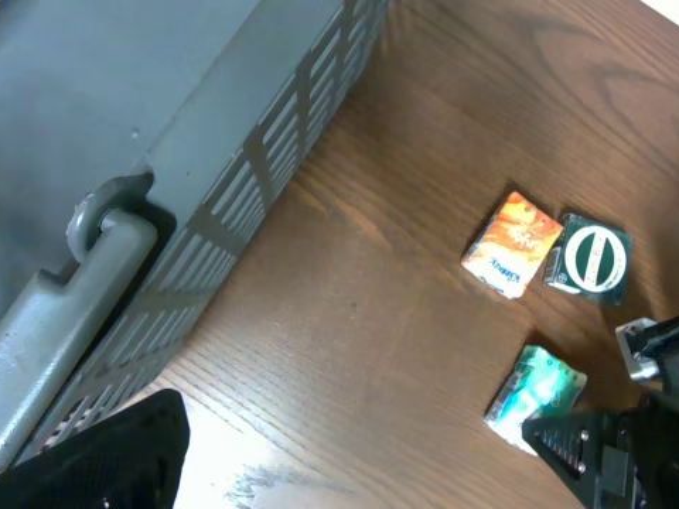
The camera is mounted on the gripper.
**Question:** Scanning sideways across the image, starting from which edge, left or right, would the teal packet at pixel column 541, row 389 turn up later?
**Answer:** Left

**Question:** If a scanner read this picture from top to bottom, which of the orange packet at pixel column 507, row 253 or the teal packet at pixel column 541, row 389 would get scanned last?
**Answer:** The teal packet

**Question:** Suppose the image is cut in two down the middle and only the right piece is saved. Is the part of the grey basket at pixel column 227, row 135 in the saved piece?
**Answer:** No

